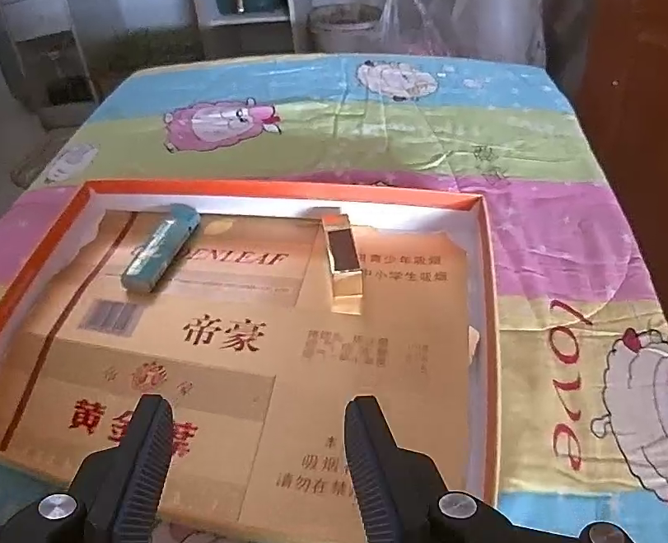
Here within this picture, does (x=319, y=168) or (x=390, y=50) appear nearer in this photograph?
(x=319, y=168)

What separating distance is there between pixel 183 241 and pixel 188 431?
0.144 meters

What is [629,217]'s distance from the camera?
2.553 feet

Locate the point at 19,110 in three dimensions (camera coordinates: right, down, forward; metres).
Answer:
(-1.531, -0.814, 2.081)

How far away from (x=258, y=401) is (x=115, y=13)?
2041mm

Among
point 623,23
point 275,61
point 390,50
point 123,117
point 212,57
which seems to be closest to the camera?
point 123,117

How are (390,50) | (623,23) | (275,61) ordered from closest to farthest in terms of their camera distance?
1. (275,61)
2. (623,23)
3. (390,50)

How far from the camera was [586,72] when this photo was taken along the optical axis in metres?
0.915

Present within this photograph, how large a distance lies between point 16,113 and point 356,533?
2.588m

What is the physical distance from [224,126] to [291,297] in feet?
0.802

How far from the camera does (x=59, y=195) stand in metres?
0.409

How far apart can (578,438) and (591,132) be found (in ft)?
2.884

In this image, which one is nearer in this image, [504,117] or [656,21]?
[504,117]

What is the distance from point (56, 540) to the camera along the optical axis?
0.064 metres

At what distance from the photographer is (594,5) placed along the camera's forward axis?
2.666 feet

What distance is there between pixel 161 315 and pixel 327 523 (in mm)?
160

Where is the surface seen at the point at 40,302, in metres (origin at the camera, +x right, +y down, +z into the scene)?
(-0.199, 0.021, 0.306)

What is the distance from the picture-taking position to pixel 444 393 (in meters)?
0.258

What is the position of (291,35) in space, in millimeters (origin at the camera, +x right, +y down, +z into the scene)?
(-125, -811, 1614)

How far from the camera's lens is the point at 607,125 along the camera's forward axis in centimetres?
84.3

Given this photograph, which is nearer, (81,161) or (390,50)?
(81,161)

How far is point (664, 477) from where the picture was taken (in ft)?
0.707

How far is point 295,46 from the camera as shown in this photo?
1.619 meters
